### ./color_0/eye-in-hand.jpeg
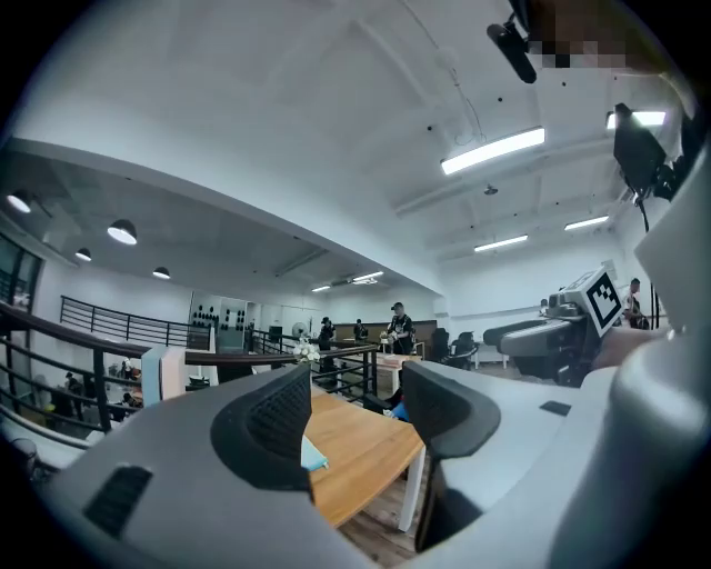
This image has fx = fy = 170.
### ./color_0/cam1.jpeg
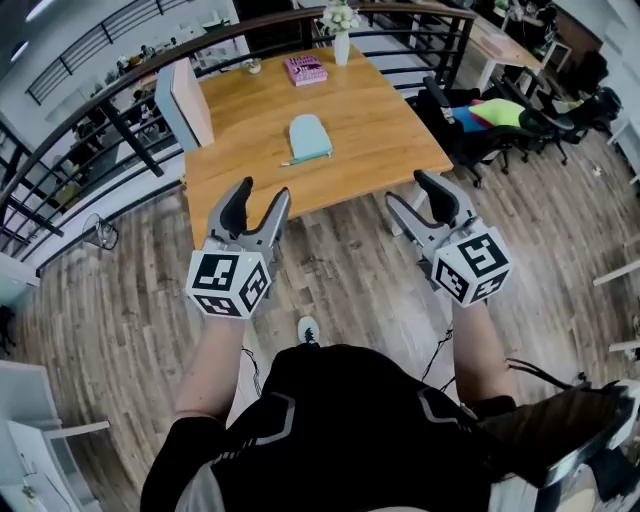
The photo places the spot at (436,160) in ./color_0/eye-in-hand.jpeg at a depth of seven feet.
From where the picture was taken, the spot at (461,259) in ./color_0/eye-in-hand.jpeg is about fifteen feet away.
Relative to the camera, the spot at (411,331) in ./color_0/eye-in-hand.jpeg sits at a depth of ten feet.
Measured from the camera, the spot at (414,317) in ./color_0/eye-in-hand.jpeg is seventeen feet away.
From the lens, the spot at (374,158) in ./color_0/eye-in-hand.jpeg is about seven feet away.
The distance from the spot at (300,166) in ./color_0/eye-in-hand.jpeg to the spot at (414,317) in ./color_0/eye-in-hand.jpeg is sixteen feet.
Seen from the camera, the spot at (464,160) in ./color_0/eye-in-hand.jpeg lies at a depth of four feet.
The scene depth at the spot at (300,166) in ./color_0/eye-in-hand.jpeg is five feet.
